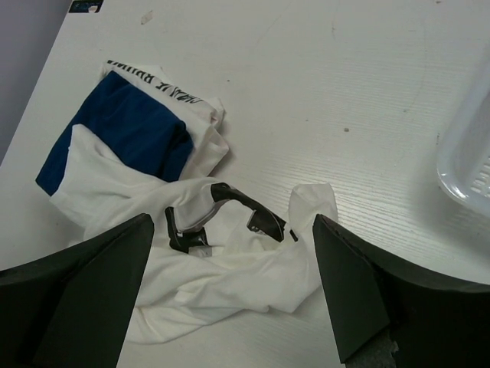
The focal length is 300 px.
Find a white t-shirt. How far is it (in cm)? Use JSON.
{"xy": [247, 262], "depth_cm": 34.9}
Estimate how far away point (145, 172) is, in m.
0.376
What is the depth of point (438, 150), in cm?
25.5
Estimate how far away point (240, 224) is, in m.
0.350
